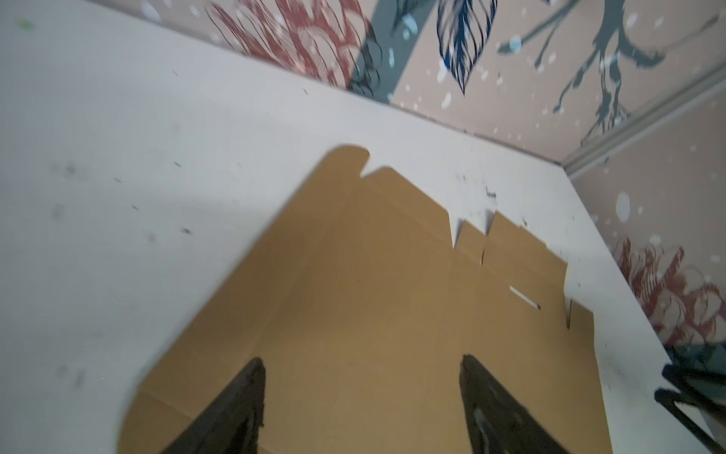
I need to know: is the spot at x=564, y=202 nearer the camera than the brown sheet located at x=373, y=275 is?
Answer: No
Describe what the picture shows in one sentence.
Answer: A flat brown piece of cardboard with cut flaps lies on a white surface in front of a wall decorated with plant-like patterns, with two dark gripper fingers at the bottom edge.
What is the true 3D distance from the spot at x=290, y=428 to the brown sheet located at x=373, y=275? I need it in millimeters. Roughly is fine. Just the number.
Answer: 146
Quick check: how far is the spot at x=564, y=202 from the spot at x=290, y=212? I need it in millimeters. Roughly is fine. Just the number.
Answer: 618
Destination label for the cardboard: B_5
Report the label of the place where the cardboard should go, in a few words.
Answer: It should go to B_5.
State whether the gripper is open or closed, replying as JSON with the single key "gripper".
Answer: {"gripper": "open"}
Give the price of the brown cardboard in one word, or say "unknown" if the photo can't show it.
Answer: Unknown
